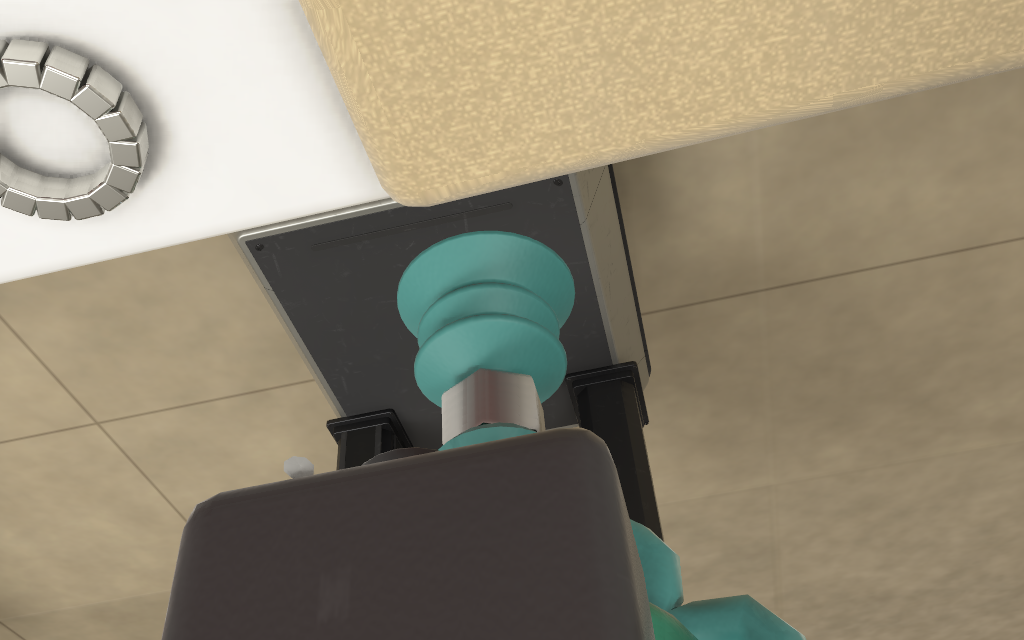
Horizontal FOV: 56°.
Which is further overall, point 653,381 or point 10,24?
point 653,381

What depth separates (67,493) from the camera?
190.2cm

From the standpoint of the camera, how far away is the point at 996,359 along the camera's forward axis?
1.78 metres

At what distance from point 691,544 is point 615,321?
1.08 metres

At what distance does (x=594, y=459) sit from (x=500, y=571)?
0.033 ft

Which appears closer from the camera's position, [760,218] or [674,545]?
[760,218]

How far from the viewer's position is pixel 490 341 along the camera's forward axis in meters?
0.12

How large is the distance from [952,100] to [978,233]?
28.5 cm

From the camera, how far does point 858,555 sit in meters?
2.28

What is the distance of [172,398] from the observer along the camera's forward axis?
1712 mm

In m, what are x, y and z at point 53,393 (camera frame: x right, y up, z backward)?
(-0.800, -0.128, -1.683)

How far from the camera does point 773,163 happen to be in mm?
1411

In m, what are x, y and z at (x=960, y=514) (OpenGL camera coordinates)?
(1.011, -0.438, -2.173)

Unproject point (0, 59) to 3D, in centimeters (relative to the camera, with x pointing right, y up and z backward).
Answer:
(-18.5, 9.4, -34.9)

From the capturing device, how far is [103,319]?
5.115ft

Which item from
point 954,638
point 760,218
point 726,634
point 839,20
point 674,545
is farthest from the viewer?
point 954,638

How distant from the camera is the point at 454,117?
0.35m

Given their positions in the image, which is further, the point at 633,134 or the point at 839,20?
the point at 633,134

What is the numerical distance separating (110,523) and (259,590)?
212.7 cm

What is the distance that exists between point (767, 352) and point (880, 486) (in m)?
0.57

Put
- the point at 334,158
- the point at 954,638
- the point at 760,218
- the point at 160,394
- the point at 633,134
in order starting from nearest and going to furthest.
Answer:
the point at 633,134
the point at 334,158
the point at 760,218
the point at 160,394
the point at 954,638

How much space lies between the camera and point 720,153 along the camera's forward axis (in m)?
1.39

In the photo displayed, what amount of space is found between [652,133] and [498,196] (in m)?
0.75
